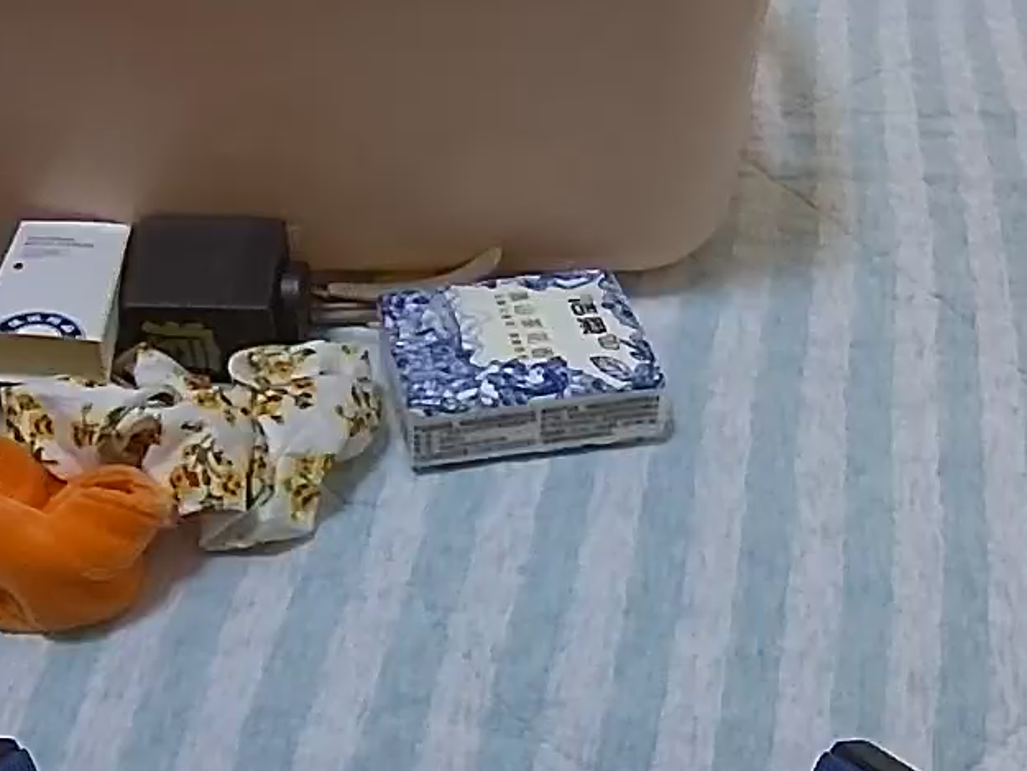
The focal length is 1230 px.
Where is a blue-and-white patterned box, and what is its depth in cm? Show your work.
Position in the image: (525, 352)
Edges: (387, 384), (654, 352)
Size in pixels = sqrt((654 - 387)^2 + (384 - 352)^2) = 269 px
Physical size: about 6.5 cm
Depth = focal length * physical size / size in pixels = 1230 * 6.5 / 269 = 29.7 cm
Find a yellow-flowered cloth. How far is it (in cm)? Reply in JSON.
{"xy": [221, 434], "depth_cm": 26.9}
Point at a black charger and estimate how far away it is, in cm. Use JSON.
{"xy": [204, 286], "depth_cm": 29.9}
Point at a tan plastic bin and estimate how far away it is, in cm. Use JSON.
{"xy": [270, 56], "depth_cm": 27.6}
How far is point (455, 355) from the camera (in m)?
0.290
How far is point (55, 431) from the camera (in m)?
0.271
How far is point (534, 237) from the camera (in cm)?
32.1
